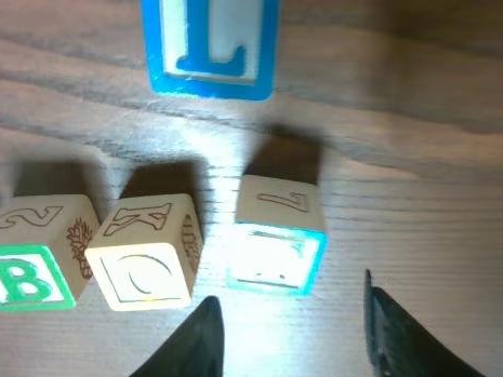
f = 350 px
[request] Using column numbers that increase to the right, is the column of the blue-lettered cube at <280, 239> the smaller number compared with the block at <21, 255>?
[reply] no
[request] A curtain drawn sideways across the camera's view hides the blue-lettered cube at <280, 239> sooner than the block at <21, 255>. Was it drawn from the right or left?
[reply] right
